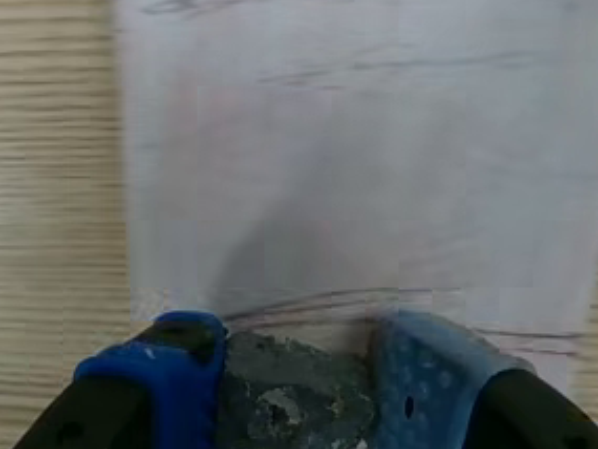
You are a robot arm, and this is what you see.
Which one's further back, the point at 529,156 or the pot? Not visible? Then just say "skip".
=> skip
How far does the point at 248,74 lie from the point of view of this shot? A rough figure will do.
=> 10 cm
